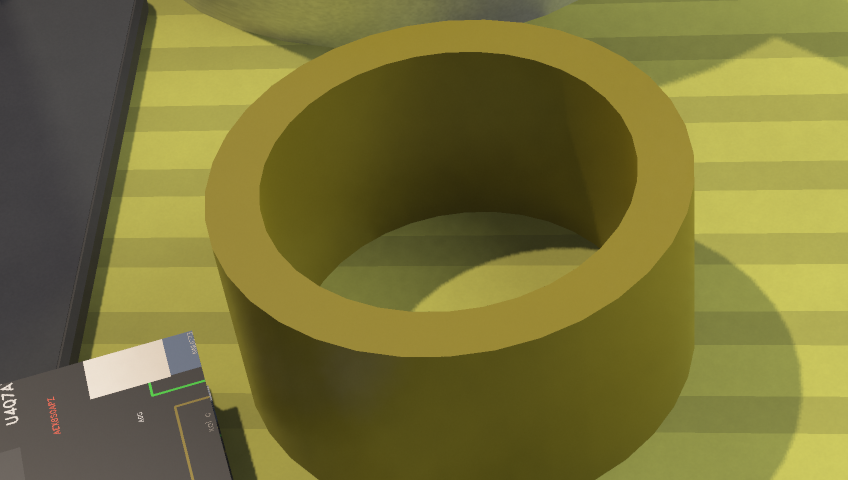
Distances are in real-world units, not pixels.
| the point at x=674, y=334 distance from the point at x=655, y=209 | 2.8 centimetres. |
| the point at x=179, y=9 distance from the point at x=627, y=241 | 19.3 centimetres. |
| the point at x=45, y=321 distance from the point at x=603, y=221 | 12.6 centimetres. |
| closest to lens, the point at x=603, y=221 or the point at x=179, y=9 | The point at x=603, y=221. |
